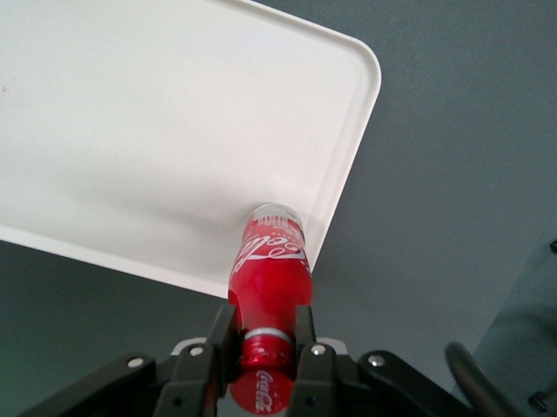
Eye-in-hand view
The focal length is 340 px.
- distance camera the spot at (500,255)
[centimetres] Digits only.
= 34.5
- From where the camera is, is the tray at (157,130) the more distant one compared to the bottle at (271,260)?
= yep
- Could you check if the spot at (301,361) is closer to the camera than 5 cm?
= nope
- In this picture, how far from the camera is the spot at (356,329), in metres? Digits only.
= 0.359
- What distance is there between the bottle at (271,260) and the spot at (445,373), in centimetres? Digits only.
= 32.2
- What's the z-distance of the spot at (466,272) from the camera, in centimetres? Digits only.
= 34.8
